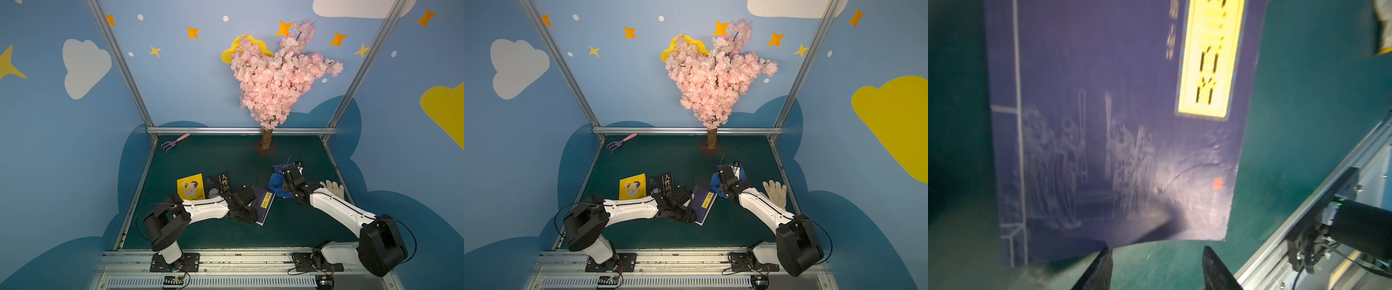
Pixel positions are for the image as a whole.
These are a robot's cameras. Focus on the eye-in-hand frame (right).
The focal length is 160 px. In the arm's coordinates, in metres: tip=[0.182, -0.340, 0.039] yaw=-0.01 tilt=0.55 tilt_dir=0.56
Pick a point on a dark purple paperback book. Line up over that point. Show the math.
Dark purple paperback book: at (1103, 124)
Spot straight below the gripper: (1156, 239)
Offset right in the picture ≈ -0.026 m
Offset up in the picture ≈ 0.064 m
Picture right, in the arm's axes = (cos(yaw), sin(yaw)) = (cos(-0.01), sin(-0.01)) = (1.000, -0.010)
Picture up, in the arm's axes = (-sin(yaw), cos(yaw)) = (0.010, 1.000)
Move = offset right × picture right + offset up × picture up = -0.026 × (1.000, -0.010) + 0.064 × (0.010, 1.000) = (-0.025, 0.064) m
Goal = tip + move = (0.182, -0.340) + (-0.025, 0.064) = (0.157, -0.276) m
Length of the move = √((-0.025)² + 0.064²) = 0.069 m
Lined up to begin with (within 0.02 m)? 0.069 ≥ 0.02, so no
